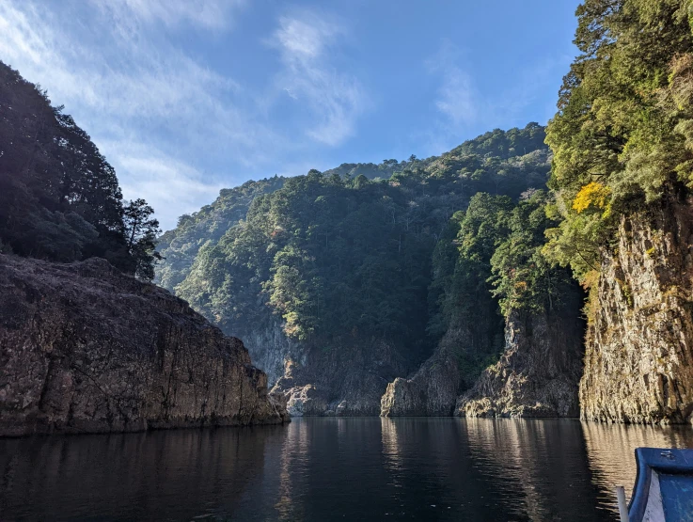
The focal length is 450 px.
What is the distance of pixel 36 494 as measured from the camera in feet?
38.9

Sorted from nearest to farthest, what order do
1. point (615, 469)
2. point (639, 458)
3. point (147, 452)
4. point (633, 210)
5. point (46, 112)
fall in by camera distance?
point (639, 458)
point (615, 469)
point (147, 452)
point (633, 210)
point (46, 112)

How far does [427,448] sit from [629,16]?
106 feet

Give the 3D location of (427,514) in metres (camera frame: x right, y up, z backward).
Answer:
(1.93, -6.03, -10.64)

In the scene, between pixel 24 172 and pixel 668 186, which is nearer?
pixel 668 186

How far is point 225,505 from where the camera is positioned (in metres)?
11.4

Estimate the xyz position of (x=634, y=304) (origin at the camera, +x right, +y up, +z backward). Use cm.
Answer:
(2255, -339, -3500)

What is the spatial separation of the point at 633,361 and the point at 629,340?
66.7 inches

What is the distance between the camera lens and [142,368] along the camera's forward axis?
35.3 meters

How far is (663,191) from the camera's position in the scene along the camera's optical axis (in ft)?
103

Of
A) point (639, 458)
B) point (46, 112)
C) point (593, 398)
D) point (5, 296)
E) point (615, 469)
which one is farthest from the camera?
point (46, 112)

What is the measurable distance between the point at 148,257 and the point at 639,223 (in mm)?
58191

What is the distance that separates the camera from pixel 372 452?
22922 mm

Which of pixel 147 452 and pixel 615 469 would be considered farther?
pixel 147 452

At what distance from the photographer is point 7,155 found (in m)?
45.0

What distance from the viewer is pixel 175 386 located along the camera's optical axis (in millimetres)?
38188

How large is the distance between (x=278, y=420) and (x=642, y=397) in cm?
3643

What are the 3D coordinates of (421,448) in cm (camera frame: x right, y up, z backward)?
(412, -1025, -2445)

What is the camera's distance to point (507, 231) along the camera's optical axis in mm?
78375

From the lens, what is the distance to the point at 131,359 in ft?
114

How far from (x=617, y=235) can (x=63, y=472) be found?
40937mm

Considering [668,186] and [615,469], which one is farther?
[668,186]

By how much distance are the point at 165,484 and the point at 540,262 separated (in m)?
58.9
